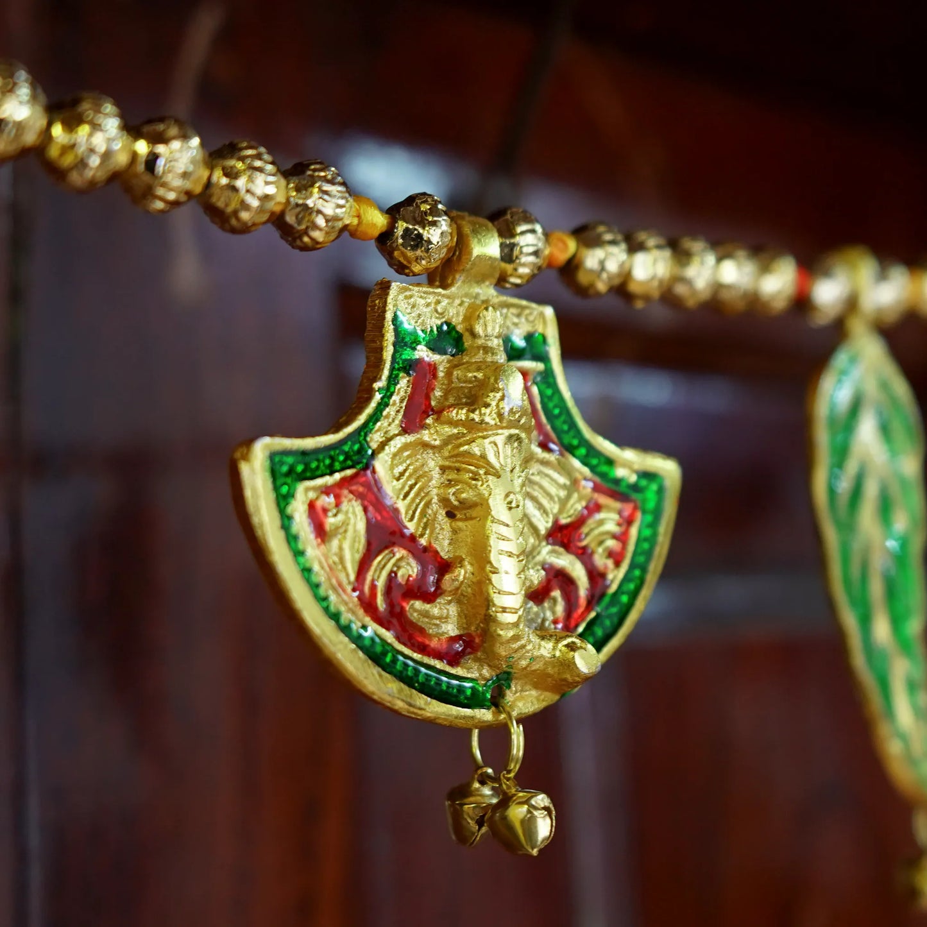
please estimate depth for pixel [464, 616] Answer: About 8.1 inches.
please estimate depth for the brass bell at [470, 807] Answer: About 7.9 inches.
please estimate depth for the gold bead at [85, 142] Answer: About 7.4 inches.
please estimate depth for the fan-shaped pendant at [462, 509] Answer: About 8.1 inches.
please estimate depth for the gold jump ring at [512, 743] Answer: About 8.1 inches.
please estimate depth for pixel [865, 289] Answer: About 10.4 inches.
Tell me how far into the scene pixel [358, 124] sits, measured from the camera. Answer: About 11.2 inches.
